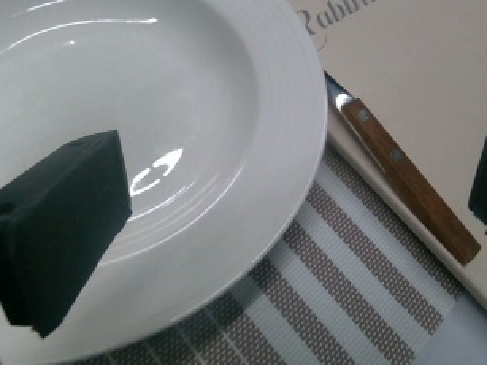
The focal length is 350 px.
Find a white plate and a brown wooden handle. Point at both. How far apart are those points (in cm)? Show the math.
White plate: at (175, 64), depth ≈ 18.7 cm
Brown wooden handle: at (425, 203), depth ≈ 16.8 cm
Gap across the image ≈ 14.8 cm
Depth gap = 18.7 − 16.8 = 1.9 cm
Total distance = √(gap across the image² + depth gap²) = √(14.8² + 1.9²) = 14.9 cm
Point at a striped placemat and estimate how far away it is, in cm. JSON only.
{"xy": [343, 300], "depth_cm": 15.7}
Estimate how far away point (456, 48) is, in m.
0.23
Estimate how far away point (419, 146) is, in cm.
19.8
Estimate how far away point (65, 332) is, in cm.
10.8
